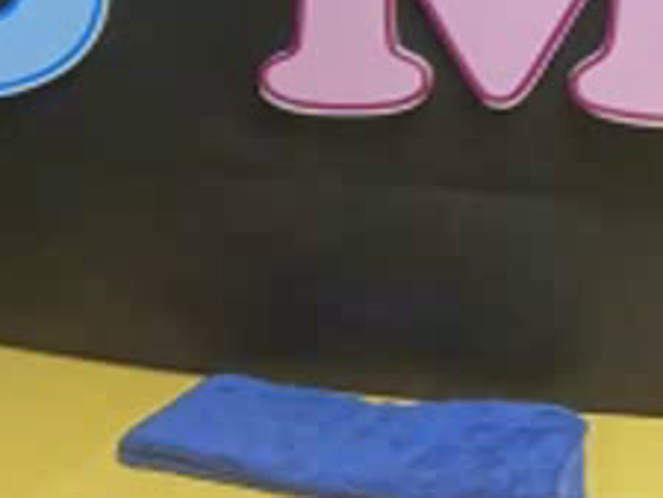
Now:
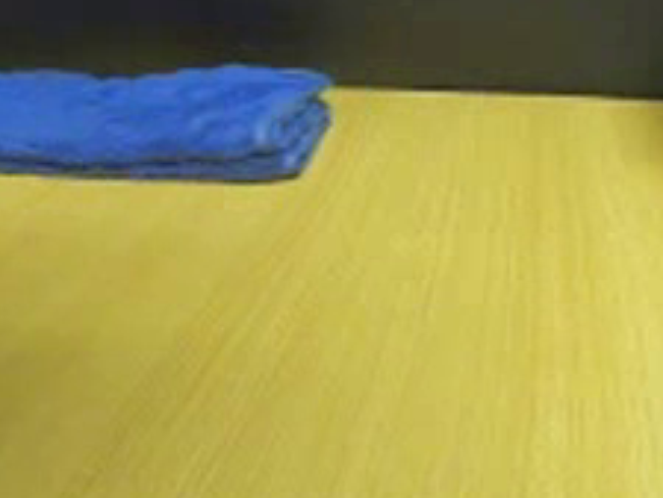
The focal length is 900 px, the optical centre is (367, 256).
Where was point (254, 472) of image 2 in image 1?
out of view
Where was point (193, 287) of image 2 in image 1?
out of view
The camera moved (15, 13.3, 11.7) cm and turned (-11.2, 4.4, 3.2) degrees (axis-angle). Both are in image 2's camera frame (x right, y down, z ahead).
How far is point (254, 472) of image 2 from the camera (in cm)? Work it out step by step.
In image 1: out of view, so can't triangulate
Estimated depth ≈ 26.5 cm
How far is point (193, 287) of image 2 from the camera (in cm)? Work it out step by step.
In image 1: out of view, so can't triangulate
Estimated depth ≈ 37.4 cm
